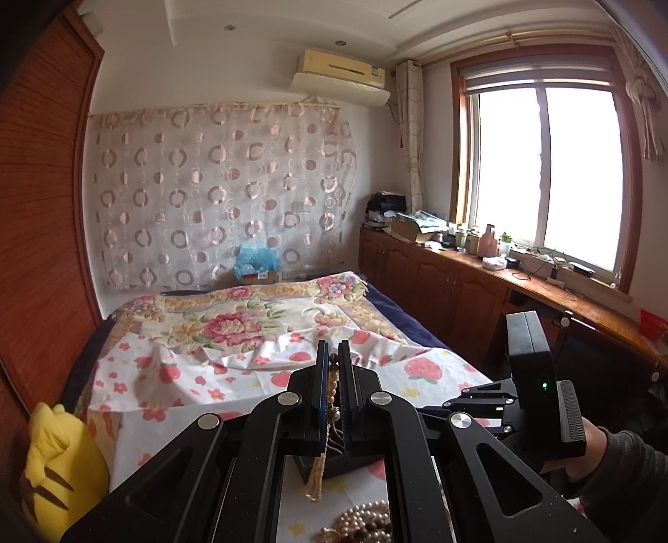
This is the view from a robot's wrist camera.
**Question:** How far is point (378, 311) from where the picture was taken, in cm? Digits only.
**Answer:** 130.2

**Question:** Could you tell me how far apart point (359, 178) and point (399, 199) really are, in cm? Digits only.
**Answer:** 41.9

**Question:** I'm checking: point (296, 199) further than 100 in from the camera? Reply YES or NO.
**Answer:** NO

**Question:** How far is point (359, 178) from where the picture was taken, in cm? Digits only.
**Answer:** 223.1

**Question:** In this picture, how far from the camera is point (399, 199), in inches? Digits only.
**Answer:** 86.6

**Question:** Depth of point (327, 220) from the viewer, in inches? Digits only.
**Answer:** 87.2

